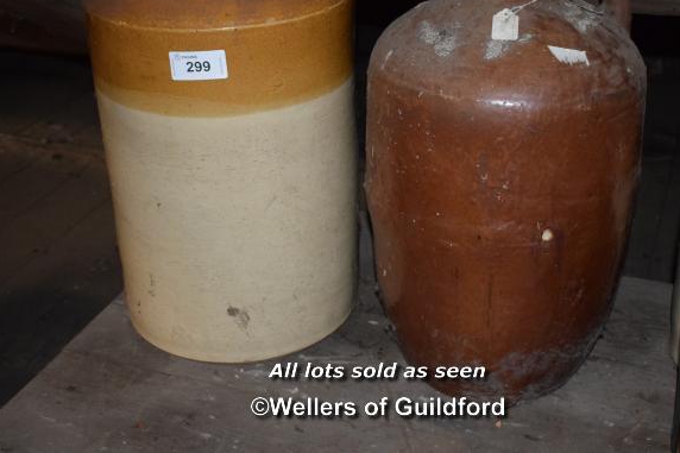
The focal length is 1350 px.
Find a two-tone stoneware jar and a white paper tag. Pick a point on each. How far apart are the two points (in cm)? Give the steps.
Two-tone stoneware jar: pixel (227, 123), depth ≈ 114.8 cm
White paper tag: pixel (197, 65), depth ≈ 112.1 cm
Gap in the image plane ≈ 5.2 cm
Depth gap = 114.8 - 112.1 = 2.7 cm
Distance = sqrt(gap in the image plane^2 + depth gap^2) = sqrt(5.2^2 + 2.7^2) = 5.9 cm
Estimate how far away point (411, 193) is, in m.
1.11
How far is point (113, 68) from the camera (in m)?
1.15
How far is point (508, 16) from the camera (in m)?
1.08
